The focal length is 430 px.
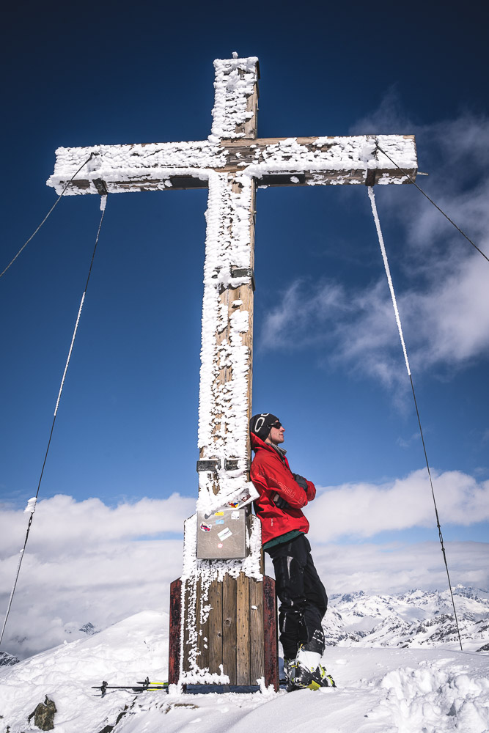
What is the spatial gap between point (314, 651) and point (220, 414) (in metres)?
1.79

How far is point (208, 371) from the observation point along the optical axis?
364 cm

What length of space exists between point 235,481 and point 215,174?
2.94 metres

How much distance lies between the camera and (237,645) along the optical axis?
2.92 metres

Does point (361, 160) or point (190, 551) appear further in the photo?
point (361, 160)

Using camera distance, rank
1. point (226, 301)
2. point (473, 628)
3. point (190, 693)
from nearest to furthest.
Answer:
point (190, 693) → point (226, 301) → point (473, 628)

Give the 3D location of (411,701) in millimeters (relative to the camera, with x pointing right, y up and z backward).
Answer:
(779, -1563, -2020)

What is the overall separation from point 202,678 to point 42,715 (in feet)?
3.38

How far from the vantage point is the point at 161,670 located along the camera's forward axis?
4664mm

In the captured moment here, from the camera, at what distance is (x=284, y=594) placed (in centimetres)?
317

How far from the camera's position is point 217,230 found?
13.3ft

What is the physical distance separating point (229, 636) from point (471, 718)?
162cm

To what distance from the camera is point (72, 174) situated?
4449 millimetres

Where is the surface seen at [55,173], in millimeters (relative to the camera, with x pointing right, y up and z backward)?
(-1952, 1994, -4473)

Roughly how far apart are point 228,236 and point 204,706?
3.51 meters

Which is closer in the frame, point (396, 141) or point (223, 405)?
point (223, 405)

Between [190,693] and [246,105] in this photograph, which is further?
[246,105]

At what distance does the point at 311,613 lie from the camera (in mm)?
3182

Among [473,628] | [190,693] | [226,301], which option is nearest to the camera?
[190,693]

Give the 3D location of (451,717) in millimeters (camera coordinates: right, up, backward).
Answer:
(874, -1486, -1832)

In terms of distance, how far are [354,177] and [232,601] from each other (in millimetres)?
4008

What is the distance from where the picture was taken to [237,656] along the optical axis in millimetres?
2900

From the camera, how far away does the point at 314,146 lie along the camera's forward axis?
4.34 meters
